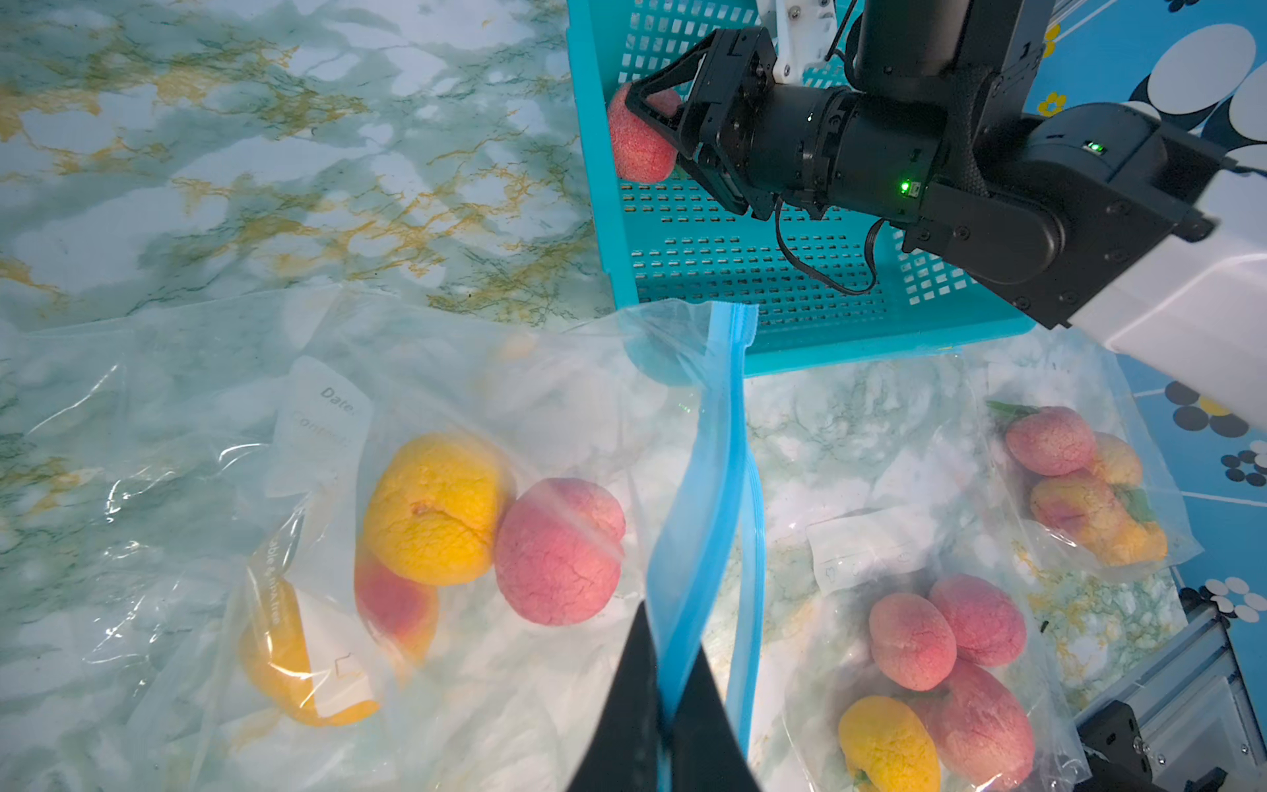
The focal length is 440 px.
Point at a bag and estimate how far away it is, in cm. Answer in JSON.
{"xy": [1097, 499], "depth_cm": 41.1}
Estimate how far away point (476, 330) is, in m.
0.310
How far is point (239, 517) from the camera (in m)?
0.250
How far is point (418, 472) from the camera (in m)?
0.220
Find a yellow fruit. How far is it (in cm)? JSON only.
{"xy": [446, 485], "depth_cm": 21.8}
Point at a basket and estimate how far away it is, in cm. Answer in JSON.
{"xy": [680, 249], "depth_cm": 37.6}
